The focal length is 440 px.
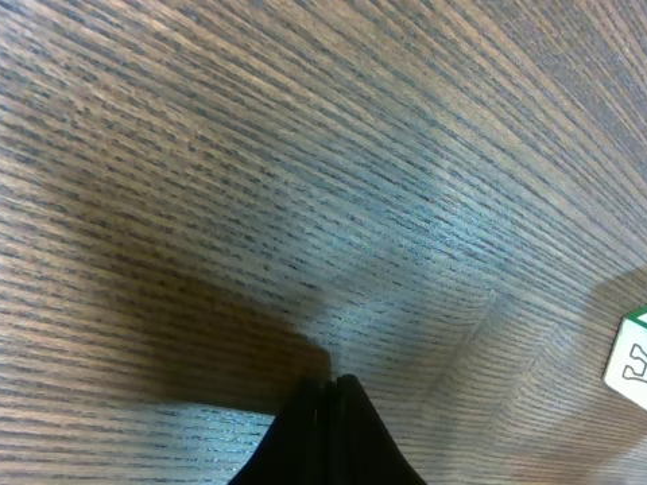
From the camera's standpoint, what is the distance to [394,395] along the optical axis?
4.41 inches

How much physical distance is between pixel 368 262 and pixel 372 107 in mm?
31

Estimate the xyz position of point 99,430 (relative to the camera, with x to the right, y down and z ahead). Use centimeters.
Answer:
(-4.0, 3.3, 7.8)

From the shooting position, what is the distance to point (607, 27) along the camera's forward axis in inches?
3.77

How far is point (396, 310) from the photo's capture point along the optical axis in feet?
0.328

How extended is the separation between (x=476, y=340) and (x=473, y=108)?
6.3 cm

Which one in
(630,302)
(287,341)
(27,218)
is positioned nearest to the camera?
(27,218)

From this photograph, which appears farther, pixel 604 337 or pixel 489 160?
pixel 604 337

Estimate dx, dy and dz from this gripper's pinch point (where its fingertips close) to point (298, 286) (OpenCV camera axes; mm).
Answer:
(-5, -25, -10)

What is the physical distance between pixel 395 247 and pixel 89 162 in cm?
5.8

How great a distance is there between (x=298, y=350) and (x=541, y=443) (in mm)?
128

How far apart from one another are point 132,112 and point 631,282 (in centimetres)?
16.1

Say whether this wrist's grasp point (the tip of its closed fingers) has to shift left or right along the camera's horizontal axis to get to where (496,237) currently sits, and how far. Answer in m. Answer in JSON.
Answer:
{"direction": "right", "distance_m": 0.042}

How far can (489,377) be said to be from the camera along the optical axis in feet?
0.425

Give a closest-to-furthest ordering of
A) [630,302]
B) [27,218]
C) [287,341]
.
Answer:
[27,218] → [287,341] → [630,302]

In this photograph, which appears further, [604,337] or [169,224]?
[604,337]

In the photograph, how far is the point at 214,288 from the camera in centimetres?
7.7

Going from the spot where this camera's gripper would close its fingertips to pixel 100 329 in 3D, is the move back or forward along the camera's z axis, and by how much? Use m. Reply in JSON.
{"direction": "back", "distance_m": 0.024}

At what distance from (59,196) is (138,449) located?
5.1 cm

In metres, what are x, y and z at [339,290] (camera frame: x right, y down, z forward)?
(0.003, 0.010, 0.090)

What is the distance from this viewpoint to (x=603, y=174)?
11.6cm

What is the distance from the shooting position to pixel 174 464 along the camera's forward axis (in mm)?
88

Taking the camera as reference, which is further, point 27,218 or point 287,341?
point 287,341

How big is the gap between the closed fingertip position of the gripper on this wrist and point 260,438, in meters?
0.017

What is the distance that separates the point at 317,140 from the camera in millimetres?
75

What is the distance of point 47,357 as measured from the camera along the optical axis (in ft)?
0.226

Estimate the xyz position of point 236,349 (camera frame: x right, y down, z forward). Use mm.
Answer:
(-17, 21, 84)
